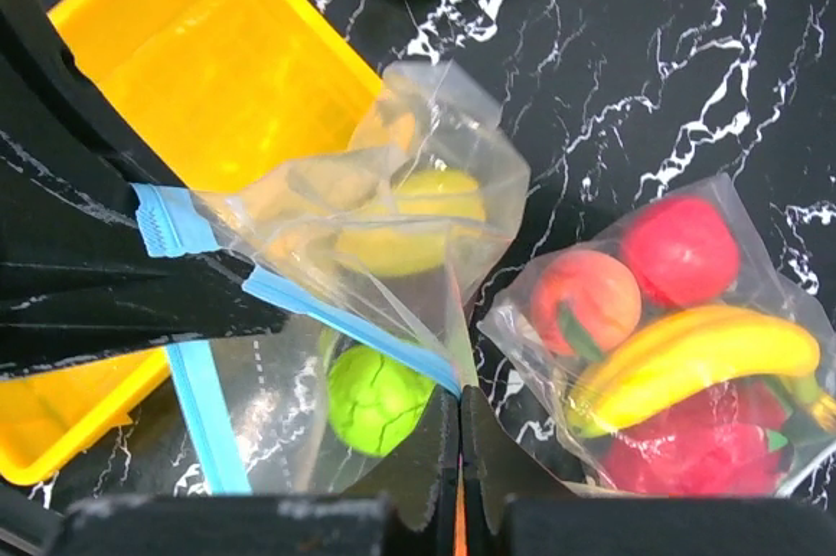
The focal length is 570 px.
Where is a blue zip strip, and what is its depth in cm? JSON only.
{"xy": [175, 229], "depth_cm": 12.6}
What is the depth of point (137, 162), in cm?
13.0
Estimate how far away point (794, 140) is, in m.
0.443
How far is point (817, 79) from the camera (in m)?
0.445
